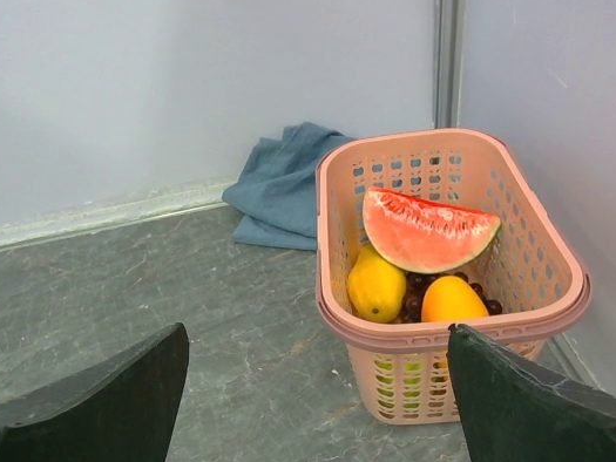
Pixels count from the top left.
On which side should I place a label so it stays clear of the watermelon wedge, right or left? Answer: left
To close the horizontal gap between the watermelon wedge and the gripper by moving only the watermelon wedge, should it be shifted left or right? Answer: left
